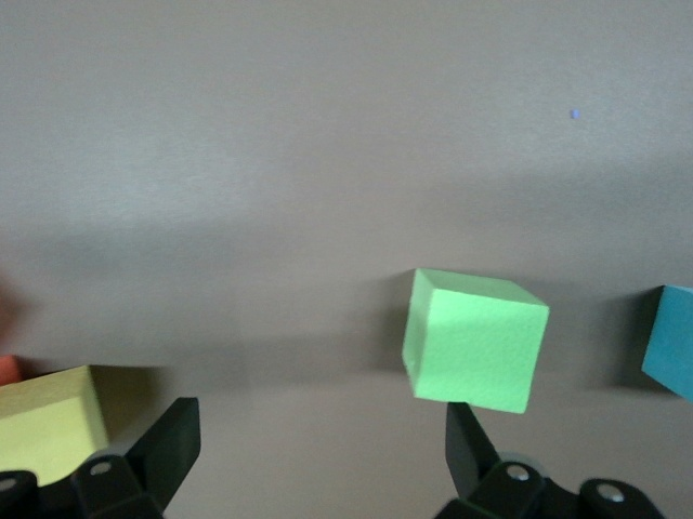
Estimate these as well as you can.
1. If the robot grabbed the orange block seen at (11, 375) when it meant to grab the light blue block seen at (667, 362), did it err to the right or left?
left
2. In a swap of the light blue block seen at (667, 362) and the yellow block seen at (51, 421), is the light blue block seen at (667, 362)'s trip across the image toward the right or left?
left
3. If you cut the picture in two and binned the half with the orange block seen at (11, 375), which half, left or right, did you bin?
left
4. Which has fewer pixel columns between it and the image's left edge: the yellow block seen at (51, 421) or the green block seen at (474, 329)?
the yellow block
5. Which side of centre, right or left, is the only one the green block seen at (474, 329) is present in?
right
